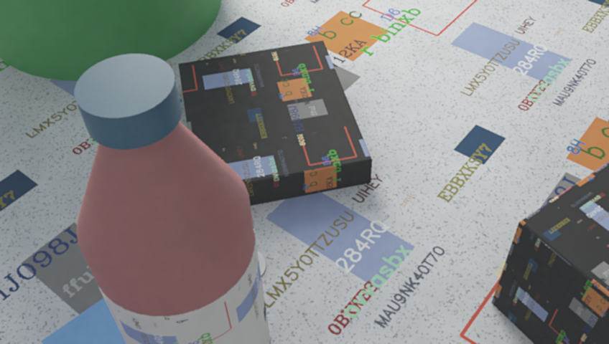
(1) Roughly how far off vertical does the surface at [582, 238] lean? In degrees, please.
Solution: 90
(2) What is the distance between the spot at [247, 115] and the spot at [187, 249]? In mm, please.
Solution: 242
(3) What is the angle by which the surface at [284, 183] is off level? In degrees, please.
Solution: 90
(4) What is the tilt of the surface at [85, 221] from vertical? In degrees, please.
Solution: 25
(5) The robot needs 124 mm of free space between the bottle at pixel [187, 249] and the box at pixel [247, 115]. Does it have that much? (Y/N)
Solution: N
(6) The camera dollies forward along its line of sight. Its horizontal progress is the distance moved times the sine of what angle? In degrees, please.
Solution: 43
